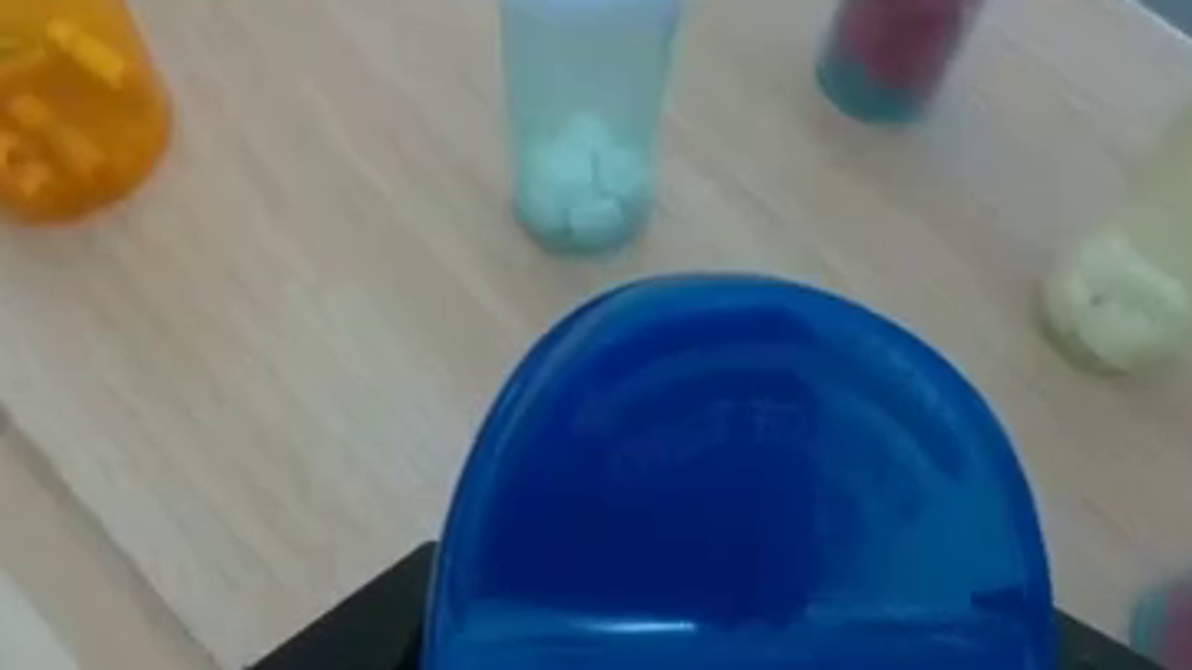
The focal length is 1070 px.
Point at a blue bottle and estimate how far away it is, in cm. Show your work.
Location: (744, 635)
Endpoints: (427, 633), (1054, 633)
Size in pixels = 1054 - 427 = 627 px
Actual size: about 4.4 cm
Depth = focal length * actual size / size in pixels = 1070 * 4.4 / 627 = 7.5 cm
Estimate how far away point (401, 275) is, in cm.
17.5
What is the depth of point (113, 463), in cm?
16.3
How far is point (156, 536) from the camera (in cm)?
15.8
